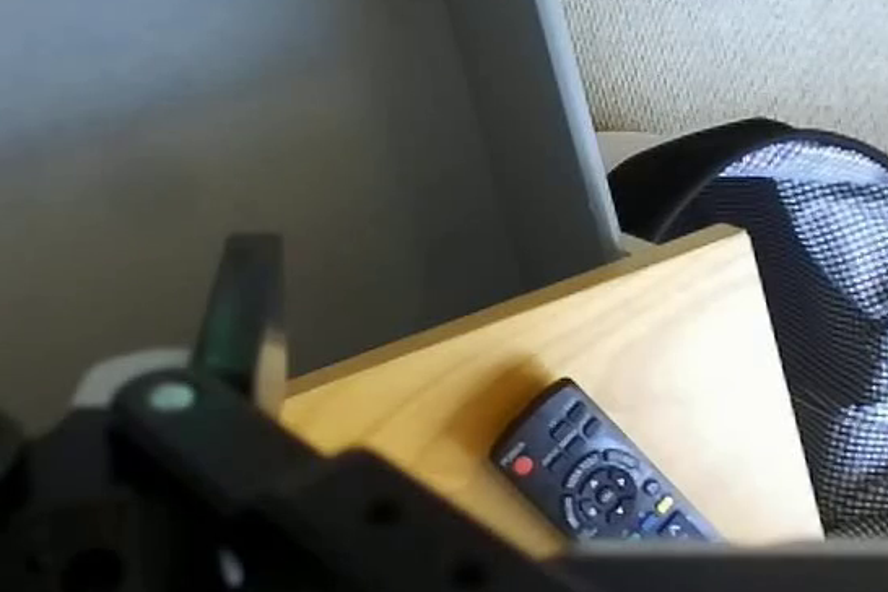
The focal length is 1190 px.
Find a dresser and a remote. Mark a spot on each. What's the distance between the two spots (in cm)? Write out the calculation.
Dresser: at (705, 358), depth ~ 54.3 cm
Remote: at (599, 477), depth ~ 50.9 cm
Difference in the image plane ~ 7.1 cm
Depth difference = 54.3 - 50.9 = 3.4 cm
Straight-line distance = sqrt(difference in the image plane**2 + depth difference**2) = sqrt(7.1**2 + 3.4**2) = 7.9 cm
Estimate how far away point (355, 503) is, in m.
0.092
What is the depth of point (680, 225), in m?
0.951
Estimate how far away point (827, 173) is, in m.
0.954
